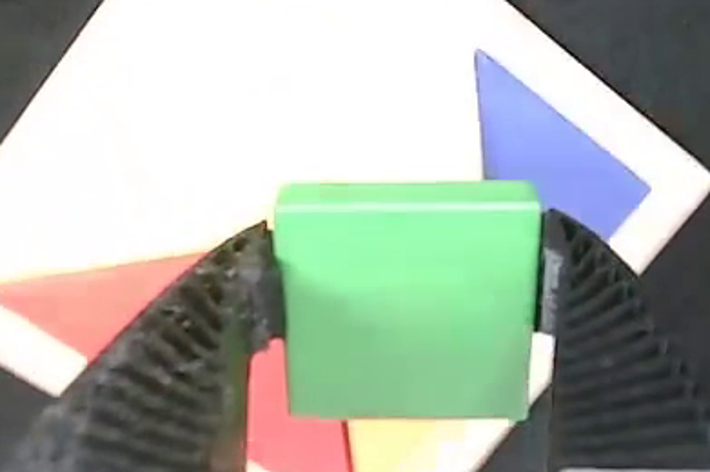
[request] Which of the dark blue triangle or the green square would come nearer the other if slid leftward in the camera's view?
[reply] The dark blue triangle.
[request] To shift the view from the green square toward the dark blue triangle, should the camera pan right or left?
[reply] Right.
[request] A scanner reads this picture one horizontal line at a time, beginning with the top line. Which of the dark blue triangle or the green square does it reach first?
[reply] The dark blue triangle.
